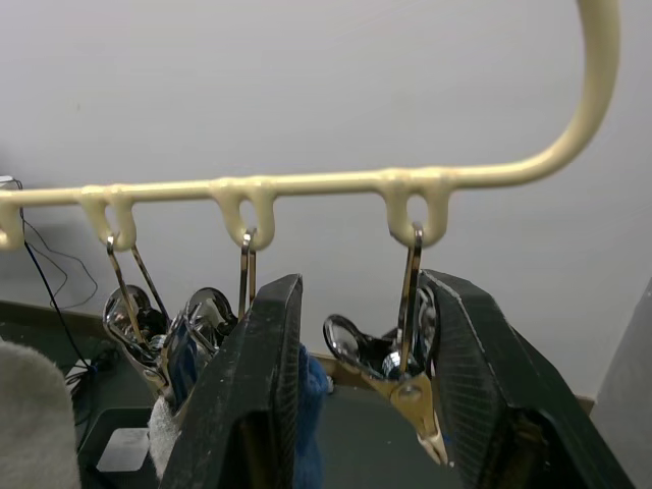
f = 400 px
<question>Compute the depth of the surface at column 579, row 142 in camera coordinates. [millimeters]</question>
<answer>~97 millimeters</answer>
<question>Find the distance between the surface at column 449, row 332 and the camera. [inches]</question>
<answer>~3.2 inches</answer>
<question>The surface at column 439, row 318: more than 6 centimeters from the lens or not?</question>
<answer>Yes</answer>
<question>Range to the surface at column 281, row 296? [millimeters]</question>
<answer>~82 millimeters</answer>
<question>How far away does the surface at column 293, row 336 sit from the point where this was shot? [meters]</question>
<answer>~0.079 meters</answer>
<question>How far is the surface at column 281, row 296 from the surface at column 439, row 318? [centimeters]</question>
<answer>~3.4 centimeters</answer>
